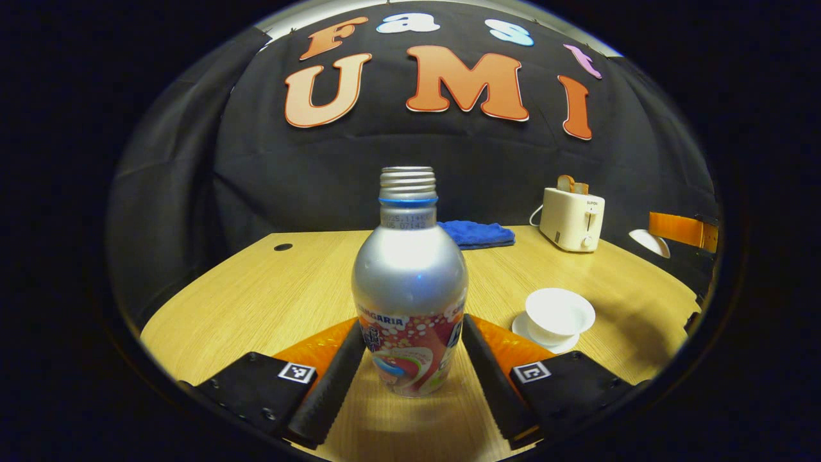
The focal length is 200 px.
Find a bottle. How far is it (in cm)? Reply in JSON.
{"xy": [409, 289], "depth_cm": 9.0}
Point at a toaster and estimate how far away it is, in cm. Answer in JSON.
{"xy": [571, 218], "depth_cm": 44.7}
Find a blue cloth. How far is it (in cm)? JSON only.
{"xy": [477, 233], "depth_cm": 55.8}
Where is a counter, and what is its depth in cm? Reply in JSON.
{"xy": [269, 294], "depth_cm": 30.7}
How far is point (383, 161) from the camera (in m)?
0.577
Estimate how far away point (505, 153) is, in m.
0.568
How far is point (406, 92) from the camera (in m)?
0.477
